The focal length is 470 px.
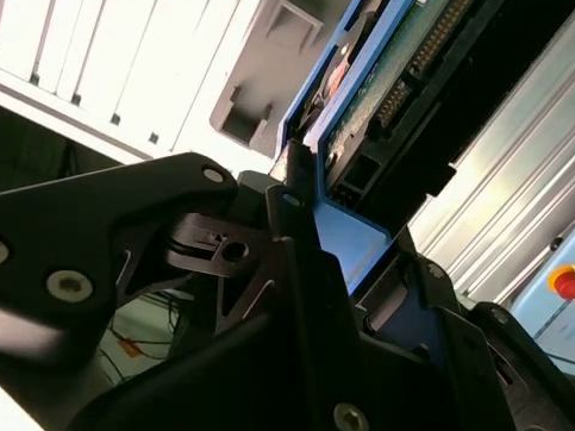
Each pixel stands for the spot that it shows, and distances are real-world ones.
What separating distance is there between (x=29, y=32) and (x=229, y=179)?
16.33 inches

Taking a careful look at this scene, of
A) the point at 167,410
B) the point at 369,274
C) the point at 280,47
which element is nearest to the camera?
the point at 167,410

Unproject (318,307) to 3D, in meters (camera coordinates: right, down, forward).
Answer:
(0.006, 0.017, 0.085)

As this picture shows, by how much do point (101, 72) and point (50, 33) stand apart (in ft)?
0.17

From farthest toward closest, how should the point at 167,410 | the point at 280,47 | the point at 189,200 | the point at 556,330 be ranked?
1. the point at 556,330
2. the point at 280,47
3. the point at 189,200
4. the point at 167,410

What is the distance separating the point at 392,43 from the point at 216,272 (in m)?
0.09

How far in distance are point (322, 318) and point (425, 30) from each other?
0.08m

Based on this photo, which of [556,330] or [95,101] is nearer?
[95,101]

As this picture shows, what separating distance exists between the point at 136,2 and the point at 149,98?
0.274ft

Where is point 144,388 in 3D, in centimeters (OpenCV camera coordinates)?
(-2.0, 2.4, 6.4)

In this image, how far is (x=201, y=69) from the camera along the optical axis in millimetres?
440

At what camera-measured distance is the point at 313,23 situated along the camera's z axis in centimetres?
37.7

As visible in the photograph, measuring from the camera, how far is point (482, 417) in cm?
8.1

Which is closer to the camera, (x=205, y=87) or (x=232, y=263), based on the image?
(x=232, y=263)

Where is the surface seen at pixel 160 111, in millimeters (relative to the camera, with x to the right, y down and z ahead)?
(-123, -101, 463)

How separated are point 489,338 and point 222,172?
80 millimetres

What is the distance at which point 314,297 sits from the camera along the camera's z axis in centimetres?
8.7

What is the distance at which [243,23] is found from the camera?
418 mm

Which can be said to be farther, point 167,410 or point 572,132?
point 572,132

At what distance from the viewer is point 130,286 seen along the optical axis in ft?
0.33

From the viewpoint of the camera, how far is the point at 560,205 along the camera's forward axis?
1.611 feet

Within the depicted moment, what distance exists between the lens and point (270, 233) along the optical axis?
0.351ft

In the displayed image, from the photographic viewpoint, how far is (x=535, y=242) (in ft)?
1.69
